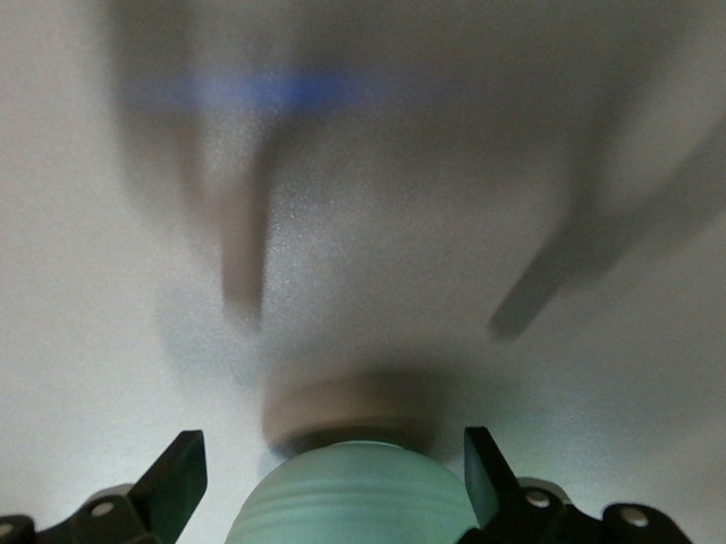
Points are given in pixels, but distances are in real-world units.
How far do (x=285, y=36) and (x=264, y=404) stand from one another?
152 mm

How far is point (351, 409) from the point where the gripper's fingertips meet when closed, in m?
0.03

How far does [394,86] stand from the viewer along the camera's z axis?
0.10 meters

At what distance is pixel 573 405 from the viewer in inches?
7.35

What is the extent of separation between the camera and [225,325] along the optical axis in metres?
0.15

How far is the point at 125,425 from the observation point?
212mm

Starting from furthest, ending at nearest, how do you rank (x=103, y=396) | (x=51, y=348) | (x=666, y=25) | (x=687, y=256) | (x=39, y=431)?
(x=39, y=431) > (x=103, y=396) > (x=51, y=348) > (x=687, y=256) > (x=666, y=25)

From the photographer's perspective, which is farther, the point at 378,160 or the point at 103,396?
the point at 103,396

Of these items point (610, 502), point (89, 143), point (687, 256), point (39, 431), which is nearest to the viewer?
point (89, 143)

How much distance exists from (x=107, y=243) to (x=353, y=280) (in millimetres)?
74

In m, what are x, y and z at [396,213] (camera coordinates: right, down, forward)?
(0.008, -0.016, 0.119)

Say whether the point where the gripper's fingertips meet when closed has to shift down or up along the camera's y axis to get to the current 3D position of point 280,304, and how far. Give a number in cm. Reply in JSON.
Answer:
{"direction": "up", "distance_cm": 5.0}

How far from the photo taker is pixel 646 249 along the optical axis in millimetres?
125

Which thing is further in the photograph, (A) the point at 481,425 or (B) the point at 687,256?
(A) the point at 481,425

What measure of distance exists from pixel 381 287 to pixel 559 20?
83 millimetres

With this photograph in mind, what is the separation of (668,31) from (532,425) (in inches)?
6.48

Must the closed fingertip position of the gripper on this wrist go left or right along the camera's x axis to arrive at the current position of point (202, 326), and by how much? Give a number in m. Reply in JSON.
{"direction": "left", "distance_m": 0.047}

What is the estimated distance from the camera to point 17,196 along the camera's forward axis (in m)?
0.12

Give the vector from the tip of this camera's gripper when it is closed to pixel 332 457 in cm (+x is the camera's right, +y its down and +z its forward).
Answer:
(-0.3, 1.8, 2.1)

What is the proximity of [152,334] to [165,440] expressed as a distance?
0.299 feet

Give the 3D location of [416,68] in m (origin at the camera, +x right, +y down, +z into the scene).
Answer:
(0.011, -0.043, 0.092)

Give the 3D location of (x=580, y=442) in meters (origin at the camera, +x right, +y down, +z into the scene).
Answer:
(0.104, 0.082, 0.210)

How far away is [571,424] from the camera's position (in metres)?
0.20

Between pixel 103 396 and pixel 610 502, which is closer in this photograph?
pixel 103 396

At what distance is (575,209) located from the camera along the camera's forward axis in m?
0.12

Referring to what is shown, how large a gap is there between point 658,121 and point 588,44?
0.03m

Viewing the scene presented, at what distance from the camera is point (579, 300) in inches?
5.54
